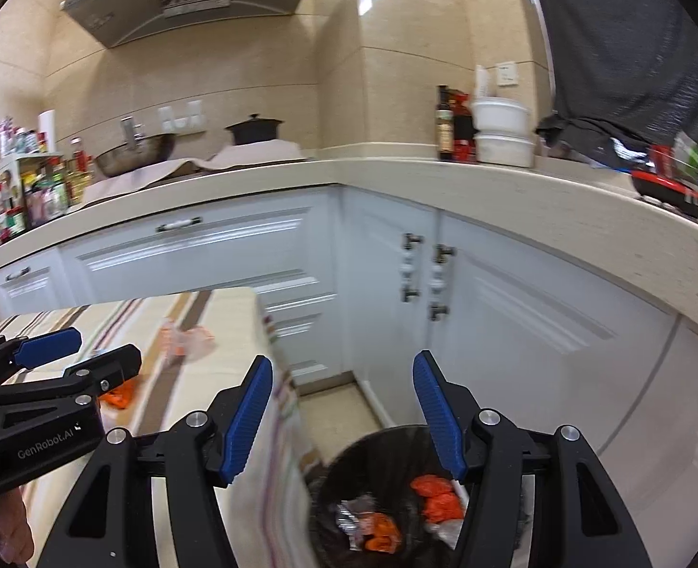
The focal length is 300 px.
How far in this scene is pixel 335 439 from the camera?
2.709 feet

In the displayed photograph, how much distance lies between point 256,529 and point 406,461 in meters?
0.287

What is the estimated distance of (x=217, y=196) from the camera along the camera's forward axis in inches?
24.45

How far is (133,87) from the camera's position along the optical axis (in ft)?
2.549

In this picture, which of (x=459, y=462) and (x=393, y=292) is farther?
(x=393, y=292)

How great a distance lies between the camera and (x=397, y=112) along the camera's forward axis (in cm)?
77.6

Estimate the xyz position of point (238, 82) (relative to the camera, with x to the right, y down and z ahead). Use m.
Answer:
(-0.459, -0.848, 0.961)

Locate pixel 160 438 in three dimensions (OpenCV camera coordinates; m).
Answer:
(-0.057, 0.047, 0.067)

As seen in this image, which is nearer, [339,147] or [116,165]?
[116,165]

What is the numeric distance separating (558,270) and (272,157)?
2.448ft

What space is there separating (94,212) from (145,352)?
503 mm

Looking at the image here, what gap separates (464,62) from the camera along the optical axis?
76.8cm

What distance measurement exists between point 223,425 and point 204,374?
21.9 cm

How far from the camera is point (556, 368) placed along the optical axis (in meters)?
0.245

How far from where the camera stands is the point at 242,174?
62.2 centimetres

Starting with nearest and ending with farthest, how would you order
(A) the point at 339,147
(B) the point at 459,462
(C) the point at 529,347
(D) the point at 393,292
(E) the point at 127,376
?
(B) the point at 459,462
(E) the point at 127,376
(C) the point at 529,347
(D) the point at 393,292
(A) the point at 339,147

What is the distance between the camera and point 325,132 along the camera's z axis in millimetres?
1112

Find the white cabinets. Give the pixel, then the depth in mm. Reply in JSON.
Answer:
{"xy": [505, 310], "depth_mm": 314}

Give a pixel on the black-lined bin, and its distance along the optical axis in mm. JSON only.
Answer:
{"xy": [385, 507], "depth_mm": 353}
